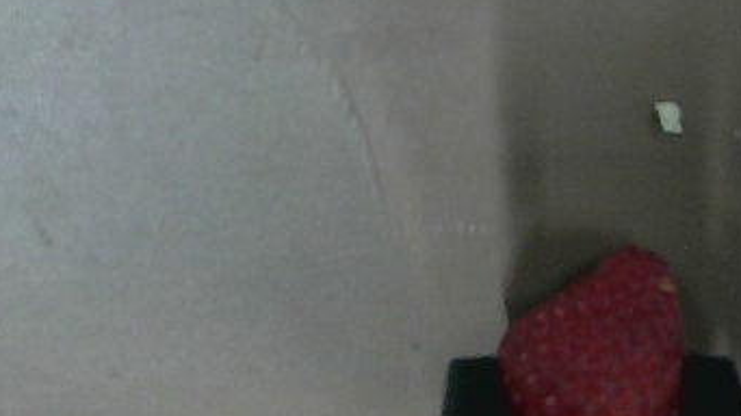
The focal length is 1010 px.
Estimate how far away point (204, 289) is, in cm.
16.0
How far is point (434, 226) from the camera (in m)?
0.16
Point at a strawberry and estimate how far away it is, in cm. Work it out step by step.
Pixel: (590, 360)
Edge pixels: (501, 372), (681, 372)
Apparent span = 681 − 501 = 180 px
Actual span ≈ 2.6 cm
Depth = focal length × actual span ÷ apparent span = 1010 × 2.6 ÷ 180 = 14.6 cm
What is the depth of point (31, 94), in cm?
14.7
